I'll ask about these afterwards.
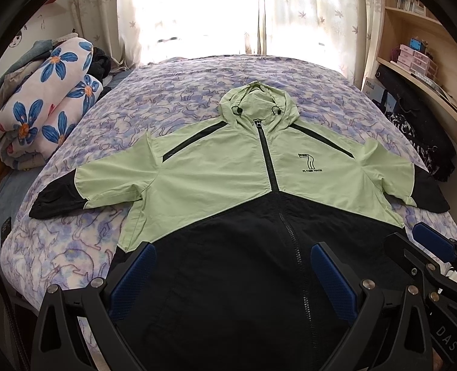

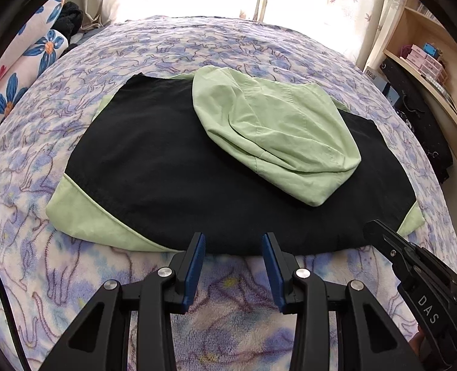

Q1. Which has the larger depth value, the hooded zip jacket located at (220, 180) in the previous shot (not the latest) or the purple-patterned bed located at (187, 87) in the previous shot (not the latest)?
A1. The farther one is the purple-patterned bed.

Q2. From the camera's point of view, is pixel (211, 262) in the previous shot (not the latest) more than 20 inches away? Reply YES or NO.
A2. NO

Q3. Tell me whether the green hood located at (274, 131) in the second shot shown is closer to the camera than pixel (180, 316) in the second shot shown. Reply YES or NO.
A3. NO

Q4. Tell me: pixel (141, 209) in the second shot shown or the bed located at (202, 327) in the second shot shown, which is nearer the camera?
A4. The bed located at (202, 327) in the second shot shown is closest.

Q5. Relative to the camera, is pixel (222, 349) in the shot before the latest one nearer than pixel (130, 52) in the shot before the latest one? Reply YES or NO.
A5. YES

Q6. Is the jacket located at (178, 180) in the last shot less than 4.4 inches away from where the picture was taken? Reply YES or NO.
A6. NO

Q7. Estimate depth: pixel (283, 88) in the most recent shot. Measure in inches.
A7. It's about 11.8 inches away.

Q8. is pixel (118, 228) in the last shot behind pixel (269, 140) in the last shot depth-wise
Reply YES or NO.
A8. NO

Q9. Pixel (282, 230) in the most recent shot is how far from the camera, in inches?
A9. Roughly 6.6 inches.

